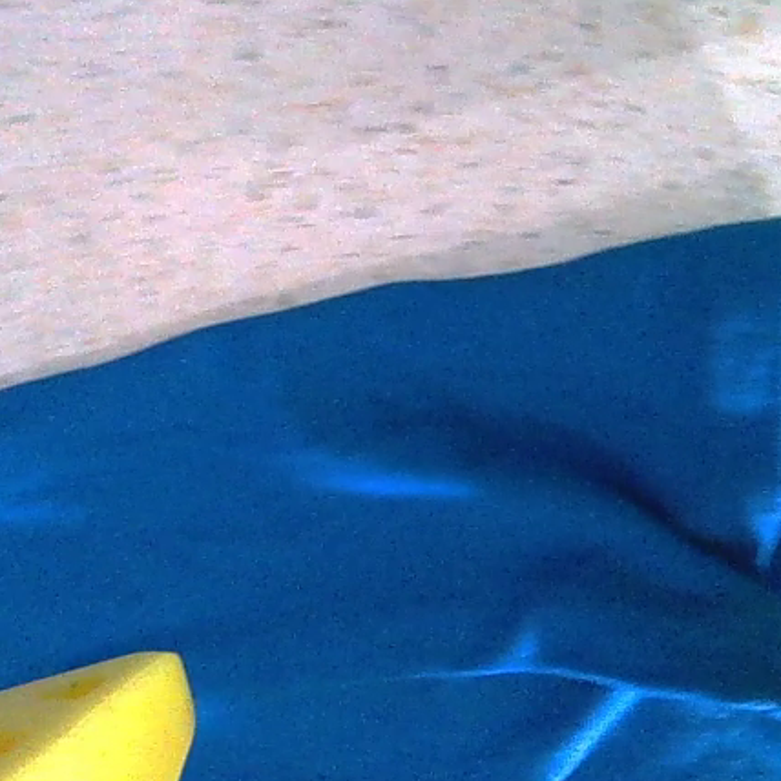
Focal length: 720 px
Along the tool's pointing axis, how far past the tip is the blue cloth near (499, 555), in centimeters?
8.9 cm
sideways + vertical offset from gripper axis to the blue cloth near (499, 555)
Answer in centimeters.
Left 0.1 cm and down 4.6 cm
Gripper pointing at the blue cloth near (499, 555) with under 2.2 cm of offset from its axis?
No
